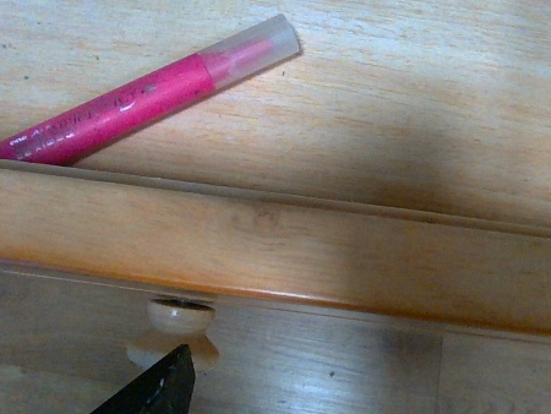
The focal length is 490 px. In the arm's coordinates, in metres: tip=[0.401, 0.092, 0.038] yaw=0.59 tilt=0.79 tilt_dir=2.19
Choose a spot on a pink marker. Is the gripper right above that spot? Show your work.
Pink marker: pixel (141, 97)
Where the gripper would land: (357, 376)
Error right in the picture ~ -0.075 m
Error up in the picture ~ 0.082 m
Picture right, in the arm's axes = (cos(yaw), sin(yaw)) = (cos(0.59), sin(0.59)) = (0.831, 0.556)
Picture up, in the arm's axes = (-sin(yaw), cos(yaw)) = (-0.556, 0.831)
Move = error right * picture right + error up * picture up = -0.075 * (0.831, 0.556) + 0.082 * (-0.556, 0.831) = (-0.108, 0.026) m
Goal = tip + move = (0.401, 0.092) + (-0.108, 0.026) = (0.293, 0.118) m
Distance to move = sqrt((-0.108)**2 + 0.026**2) = 0.111 m
Lined up (within 0.02 m)? 0.111 >= 0.02, so no
